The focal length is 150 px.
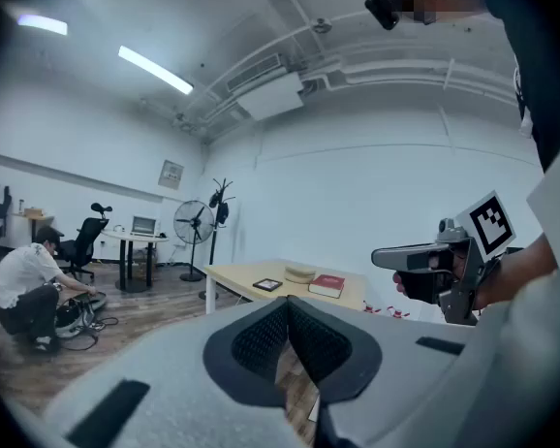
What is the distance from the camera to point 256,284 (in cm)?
73.8

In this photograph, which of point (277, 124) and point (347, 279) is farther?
point (277, 124)

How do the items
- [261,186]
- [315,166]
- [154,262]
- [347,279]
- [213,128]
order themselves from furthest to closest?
[213,128]
[154,262]
[261,186]
[315,166]
[347,279]

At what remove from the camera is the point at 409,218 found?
1.06 metres

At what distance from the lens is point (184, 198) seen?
2.93m

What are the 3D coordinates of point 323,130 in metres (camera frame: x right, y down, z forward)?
(0.557, -1.219, 1.669)

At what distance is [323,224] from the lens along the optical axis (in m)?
1.52

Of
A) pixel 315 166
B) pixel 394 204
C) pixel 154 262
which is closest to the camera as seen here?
pixel 394 204

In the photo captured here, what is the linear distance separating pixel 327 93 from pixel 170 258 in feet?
13.82

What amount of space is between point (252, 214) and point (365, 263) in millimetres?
1567

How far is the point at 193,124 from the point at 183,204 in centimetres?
171.5

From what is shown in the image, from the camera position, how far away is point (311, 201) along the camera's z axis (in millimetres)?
1629

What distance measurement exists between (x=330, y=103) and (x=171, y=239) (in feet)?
12.57

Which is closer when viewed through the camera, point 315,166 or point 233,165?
point 315,166

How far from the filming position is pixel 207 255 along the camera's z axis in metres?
2.61

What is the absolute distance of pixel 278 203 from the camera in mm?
1873

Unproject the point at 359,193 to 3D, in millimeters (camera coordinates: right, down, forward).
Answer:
(805, -309, 1349)

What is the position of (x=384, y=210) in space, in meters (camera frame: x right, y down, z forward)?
(0.979, -0.123, 1.200)

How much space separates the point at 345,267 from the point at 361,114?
180.6 cm

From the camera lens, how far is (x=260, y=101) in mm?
1683

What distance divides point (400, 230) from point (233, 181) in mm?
2469

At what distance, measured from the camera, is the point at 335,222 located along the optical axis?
144.8 centimetres

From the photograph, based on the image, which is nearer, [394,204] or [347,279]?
[347,279]
